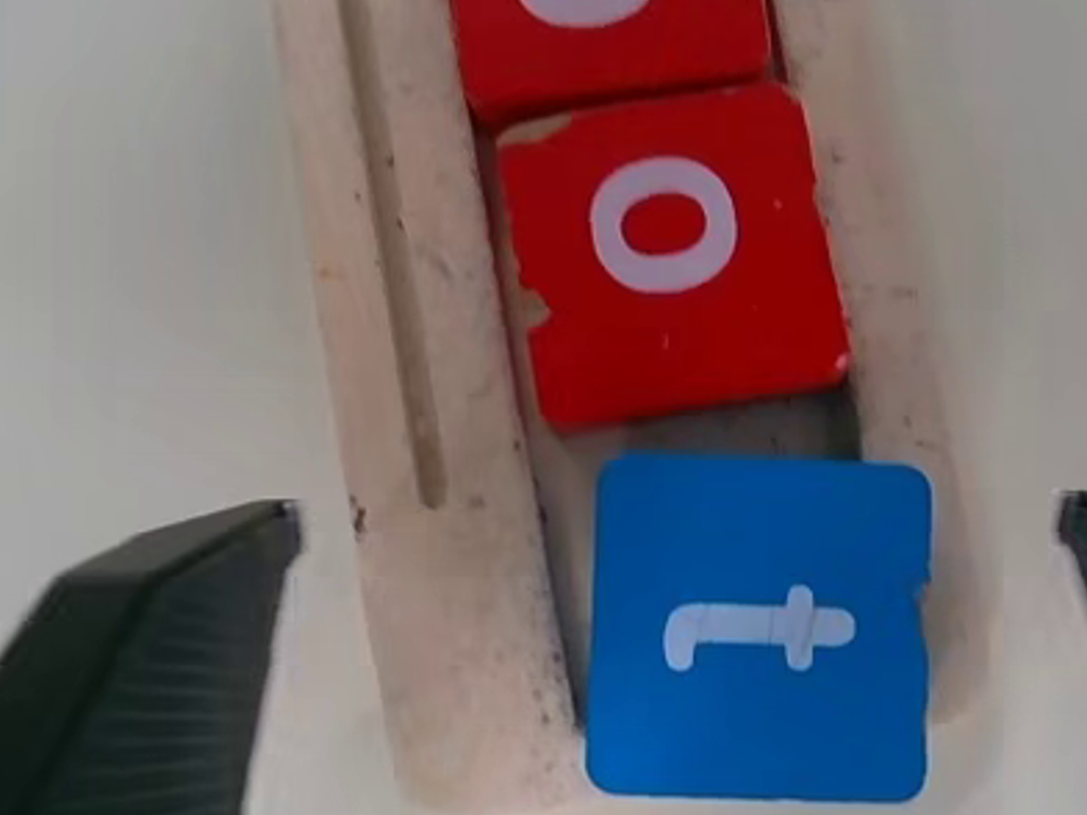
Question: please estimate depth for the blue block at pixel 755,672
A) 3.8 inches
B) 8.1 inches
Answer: A) 3.8 inches

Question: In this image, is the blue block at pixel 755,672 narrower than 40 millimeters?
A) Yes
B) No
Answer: A) Yes

